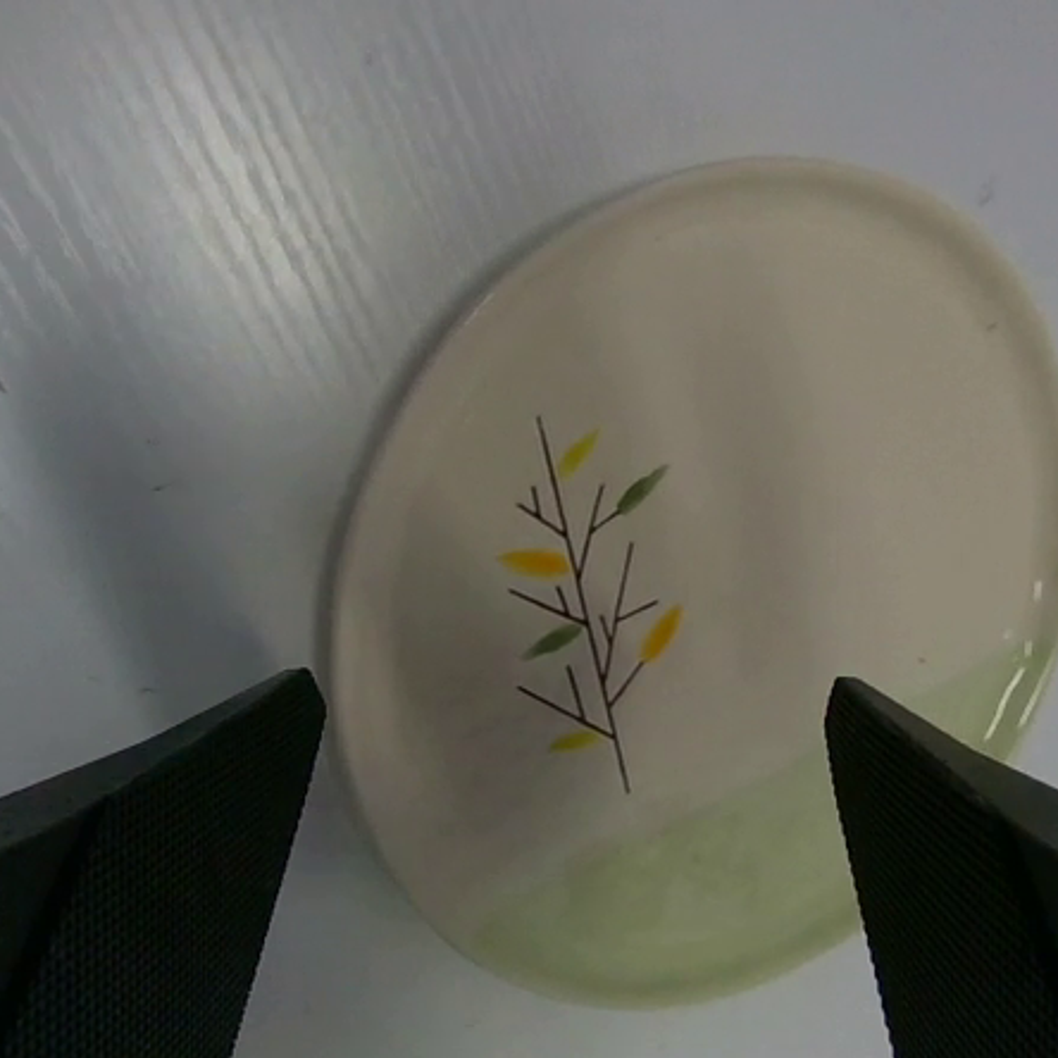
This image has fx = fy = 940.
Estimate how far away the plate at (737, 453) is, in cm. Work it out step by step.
Actual size ≈ 21.0 cm
Edges: (413, 899), (991, 249)
Apparent size = √((991 − 413)² + (899 − 249)²) = 870 px
Depth = focal length × actual size ÷ apparent size = 940 × 21.0 ÷ 870 = 22.7 cm
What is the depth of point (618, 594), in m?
0.21
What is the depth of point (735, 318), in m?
0.21
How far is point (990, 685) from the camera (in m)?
0.28
